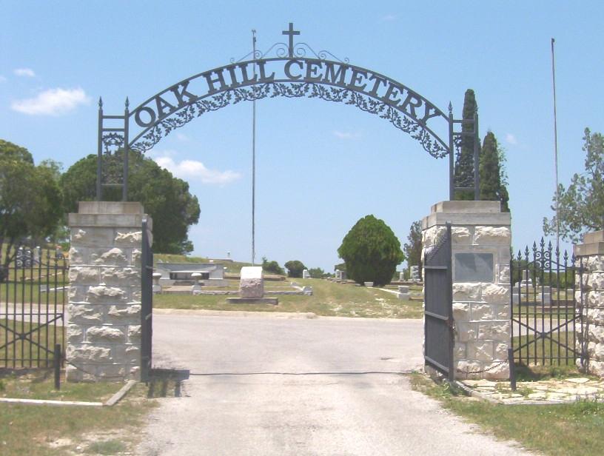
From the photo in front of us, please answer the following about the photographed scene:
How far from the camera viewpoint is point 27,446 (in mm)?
7285

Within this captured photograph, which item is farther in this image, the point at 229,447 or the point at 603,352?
the point at 603,352

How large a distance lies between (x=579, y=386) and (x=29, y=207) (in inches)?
1303

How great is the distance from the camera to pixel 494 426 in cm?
836

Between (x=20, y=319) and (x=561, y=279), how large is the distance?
23162 millimetres

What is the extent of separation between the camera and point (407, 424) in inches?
340

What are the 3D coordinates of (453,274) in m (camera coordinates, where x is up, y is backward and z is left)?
(-0.71, -11.38, -2.33)

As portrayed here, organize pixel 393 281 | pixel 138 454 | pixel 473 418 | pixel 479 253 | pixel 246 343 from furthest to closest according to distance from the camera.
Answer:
pixel 393 281, pixel 246 343, pixel 479 253, pixel 473 418, pixel 138 454

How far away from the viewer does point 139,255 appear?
11.2m

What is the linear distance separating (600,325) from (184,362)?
713cm

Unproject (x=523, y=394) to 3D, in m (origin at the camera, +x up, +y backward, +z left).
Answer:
(-2.27, -10.08, -3.02)

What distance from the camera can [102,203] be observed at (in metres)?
11.2

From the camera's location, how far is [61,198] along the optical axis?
141 feet

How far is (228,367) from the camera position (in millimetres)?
12945

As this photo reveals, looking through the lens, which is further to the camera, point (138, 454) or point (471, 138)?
point (471, 138)

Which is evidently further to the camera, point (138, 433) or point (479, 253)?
point (479, 253)

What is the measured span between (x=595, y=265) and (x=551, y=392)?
2.57m

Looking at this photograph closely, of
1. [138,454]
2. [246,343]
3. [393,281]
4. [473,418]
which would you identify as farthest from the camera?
[393,281]

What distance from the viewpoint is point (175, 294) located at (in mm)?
28953

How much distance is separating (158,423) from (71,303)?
325cm

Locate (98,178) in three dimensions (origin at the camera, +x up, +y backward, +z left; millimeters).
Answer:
(756, -11367, 3120)

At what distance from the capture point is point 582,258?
12.3 m

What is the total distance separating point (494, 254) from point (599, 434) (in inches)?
158
